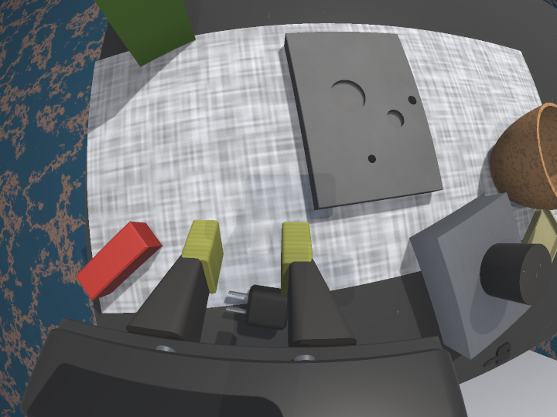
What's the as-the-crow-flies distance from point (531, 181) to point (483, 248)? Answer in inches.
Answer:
3.0 in
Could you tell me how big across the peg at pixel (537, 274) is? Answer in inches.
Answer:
1.8 in
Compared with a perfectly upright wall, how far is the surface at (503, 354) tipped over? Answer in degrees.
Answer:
89°
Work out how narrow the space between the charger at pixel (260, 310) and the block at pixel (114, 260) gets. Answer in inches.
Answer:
2.6 in
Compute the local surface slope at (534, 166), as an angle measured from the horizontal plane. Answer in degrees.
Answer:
89°
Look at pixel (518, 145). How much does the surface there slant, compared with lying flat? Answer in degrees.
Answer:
86°
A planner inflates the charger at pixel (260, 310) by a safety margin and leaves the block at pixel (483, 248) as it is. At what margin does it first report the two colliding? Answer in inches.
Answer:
4.5 in
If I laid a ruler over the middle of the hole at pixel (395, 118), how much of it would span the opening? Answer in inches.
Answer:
0.7 in
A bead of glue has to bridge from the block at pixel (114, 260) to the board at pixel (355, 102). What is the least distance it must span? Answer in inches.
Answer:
5.0 in
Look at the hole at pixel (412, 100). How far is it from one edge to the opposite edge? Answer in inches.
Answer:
0.3 in
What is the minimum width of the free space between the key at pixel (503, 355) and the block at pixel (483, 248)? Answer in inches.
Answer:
2.2 in
